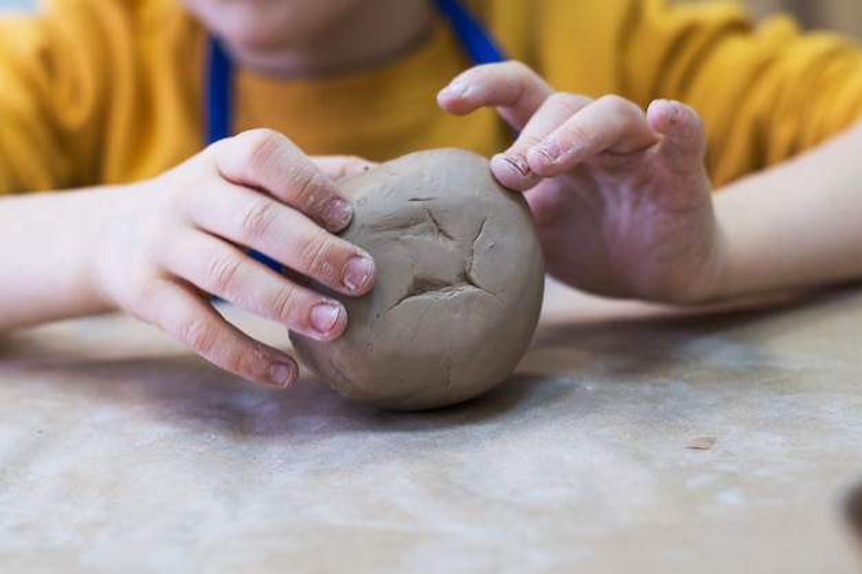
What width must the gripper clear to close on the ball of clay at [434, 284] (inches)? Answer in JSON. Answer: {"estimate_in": 3.5}
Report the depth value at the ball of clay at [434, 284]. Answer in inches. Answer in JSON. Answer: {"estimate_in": 19.2}
